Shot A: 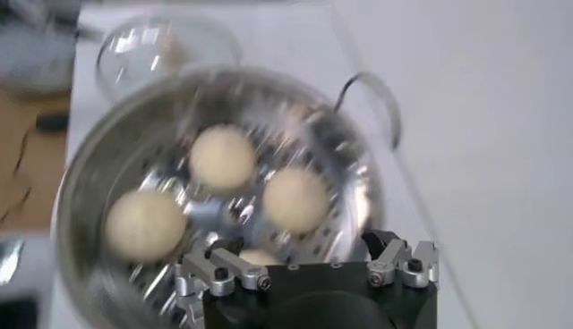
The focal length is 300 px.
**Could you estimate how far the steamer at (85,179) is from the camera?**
27.9 cm

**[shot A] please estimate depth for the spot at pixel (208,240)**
32.5 cm

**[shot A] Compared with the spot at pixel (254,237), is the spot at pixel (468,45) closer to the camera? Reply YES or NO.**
NO

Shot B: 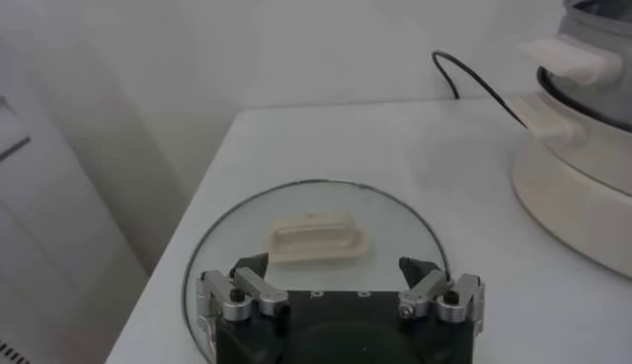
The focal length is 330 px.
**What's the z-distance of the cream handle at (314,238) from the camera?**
33.3 cm

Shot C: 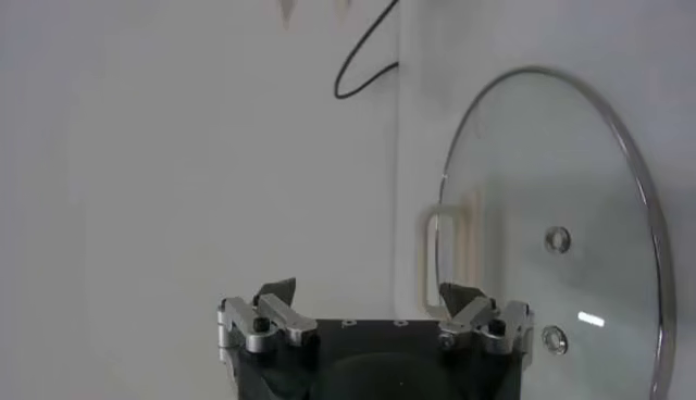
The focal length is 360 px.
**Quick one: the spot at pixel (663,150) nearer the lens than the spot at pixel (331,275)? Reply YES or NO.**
YES

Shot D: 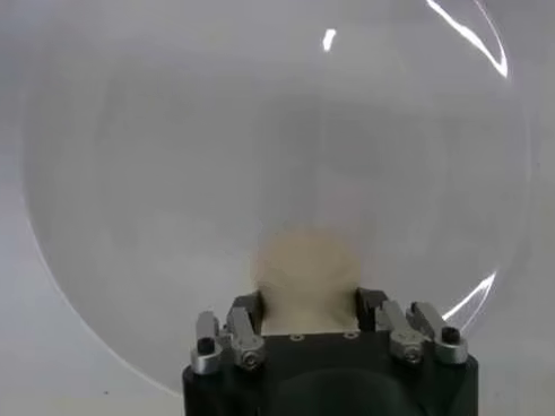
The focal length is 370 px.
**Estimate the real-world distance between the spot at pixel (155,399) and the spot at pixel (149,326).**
4.8 cm

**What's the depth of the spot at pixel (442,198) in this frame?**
25.7 cm

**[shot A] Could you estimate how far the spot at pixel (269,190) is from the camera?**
32.9 cm

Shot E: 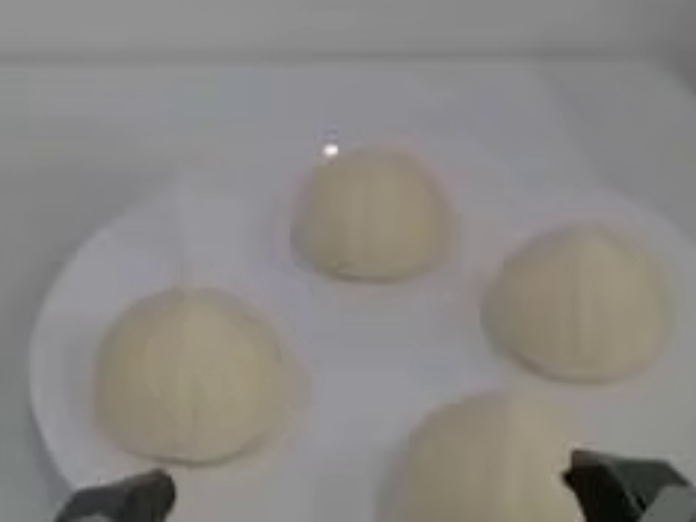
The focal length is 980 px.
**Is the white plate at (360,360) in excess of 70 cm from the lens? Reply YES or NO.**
NO

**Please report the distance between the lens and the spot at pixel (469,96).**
68.6 cm

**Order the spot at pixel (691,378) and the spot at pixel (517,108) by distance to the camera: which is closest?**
The spot at pixel (691,378)

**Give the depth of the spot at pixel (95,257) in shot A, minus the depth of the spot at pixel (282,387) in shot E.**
-14.2 cm

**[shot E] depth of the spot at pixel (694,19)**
73.3 cm

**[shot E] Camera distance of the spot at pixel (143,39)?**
71.6 cm

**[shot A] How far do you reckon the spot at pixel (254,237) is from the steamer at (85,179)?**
17.8 cm

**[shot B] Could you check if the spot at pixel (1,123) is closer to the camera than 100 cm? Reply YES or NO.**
YES

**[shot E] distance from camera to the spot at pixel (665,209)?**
56.9 cm

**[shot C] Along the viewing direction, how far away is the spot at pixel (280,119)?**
65.8 cm

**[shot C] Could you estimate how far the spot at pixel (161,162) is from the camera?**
64.0 cm

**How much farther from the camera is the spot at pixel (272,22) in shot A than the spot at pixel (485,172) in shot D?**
45.2 cm

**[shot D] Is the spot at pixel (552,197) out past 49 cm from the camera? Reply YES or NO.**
NO

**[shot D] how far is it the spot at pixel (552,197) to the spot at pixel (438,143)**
10.7 cm

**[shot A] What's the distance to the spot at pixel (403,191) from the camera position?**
57.3 cm

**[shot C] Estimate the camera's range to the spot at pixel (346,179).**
67.1 cm

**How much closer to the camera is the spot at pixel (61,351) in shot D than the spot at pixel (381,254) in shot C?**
45.2 cm

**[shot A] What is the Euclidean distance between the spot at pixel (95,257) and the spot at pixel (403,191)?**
50.5 cm

